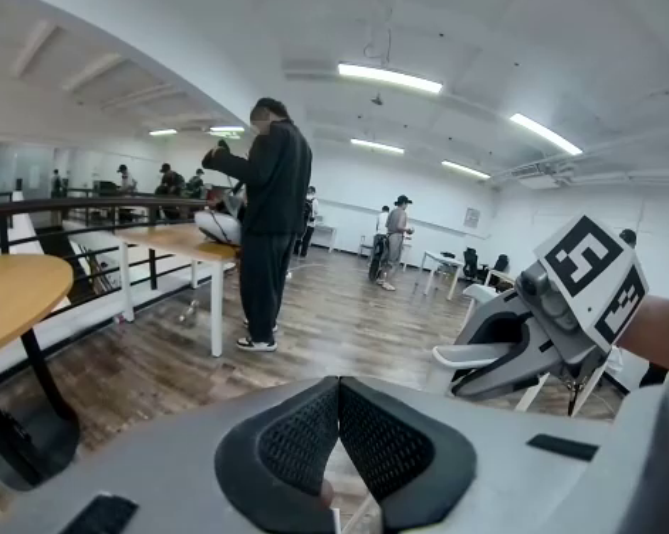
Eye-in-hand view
Is the spot at pixel <205, 213> nearer to the point the photo was taken from than the spot at pixel <476, 90>? -> yes
The spot at pixel <291, 375> nearer to the lens than the spot at pixel <476, 263>? -> yes
From where this photo was taken, how far away is the spot at pixel <277, 129> (feet)? -> The spot at pixel <277, 129> sits 4 ft from the camera.
In this image, is the spot at pixel <200, 250> over 2.5 ft away from the camera? -> yes
please estimate depth for the spot at pixel <304, 354>
Measure in feet. -> The range from the camera to the spot at pixel <304, 354> is 5 ft.
